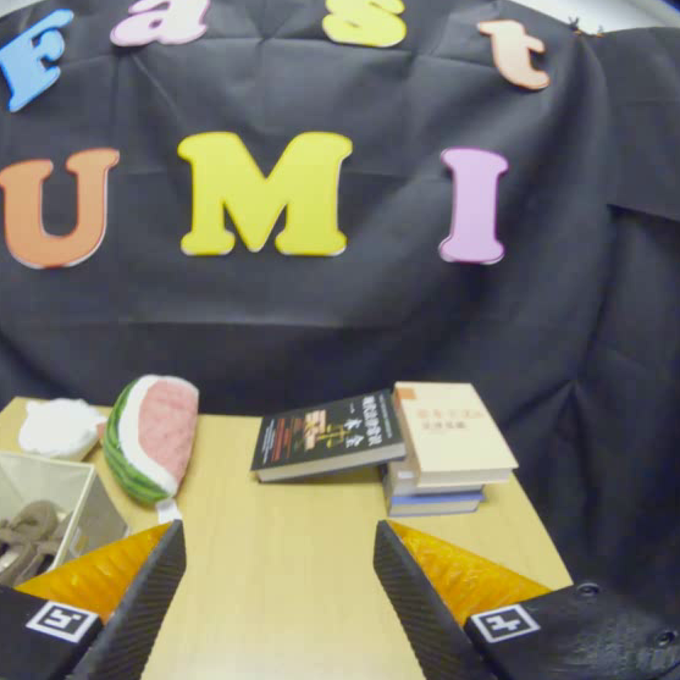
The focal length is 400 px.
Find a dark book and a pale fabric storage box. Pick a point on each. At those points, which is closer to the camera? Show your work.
Dark book: pixel (327, 436), depth ≈ 65.2 cm
Pale fabric storage box: pixel (17, 514), depth ≈ 43.5 cm
Compare the depths: 43.5 < 65.2
Answer: pale fabric storage box
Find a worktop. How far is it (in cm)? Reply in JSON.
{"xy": [285, 596], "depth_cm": 43.2}
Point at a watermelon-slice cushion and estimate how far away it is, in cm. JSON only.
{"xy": [151, 436], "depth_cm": 58.9}
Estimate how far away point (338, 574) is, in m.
0.468
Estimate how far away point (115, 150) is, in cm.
68.6
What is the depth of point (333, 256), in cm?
81.5
